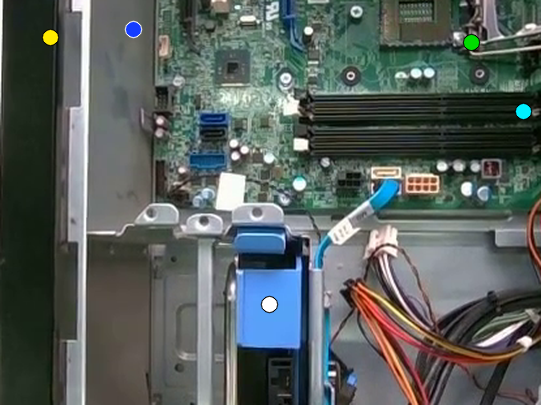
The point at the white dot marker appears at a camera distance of 6.8 inches.
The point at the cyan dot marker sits 12.1 inches from the camera.
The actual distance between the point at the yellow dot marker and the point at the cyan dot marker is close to 10.2 inches.
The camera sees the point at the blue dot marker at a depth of 11.7 inches.
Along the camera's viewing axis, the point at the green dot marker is 12.5 inches out.
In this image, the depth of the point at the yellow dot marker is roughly 6.6 inches.
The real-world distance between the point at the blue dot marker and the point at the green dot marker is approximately 7.8 inches.
